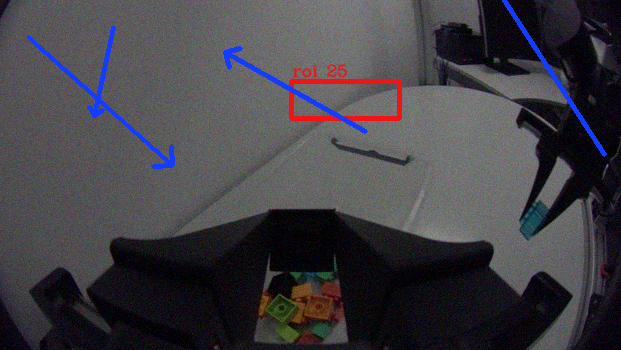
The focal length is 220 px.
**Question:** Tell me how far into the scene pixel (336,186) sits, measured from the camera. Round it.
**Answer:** 36 cm

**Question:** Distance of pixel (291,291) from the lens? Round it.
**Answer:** 28 cm

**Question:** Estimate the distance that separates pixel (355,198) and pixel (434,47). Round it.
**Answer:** 137 cm

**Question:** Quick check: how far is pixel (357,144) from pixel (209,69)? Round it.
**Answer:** 36 cm

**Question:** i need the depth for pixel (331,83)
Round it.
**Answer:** 73 cm

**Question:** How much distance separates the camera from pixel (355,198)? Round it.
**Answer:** 34 cm

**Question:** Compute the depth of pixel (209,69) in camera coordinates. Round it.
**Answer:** 44 cm

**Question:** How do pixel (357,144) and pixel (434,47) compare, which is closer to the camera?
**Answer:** pixel (357,144)

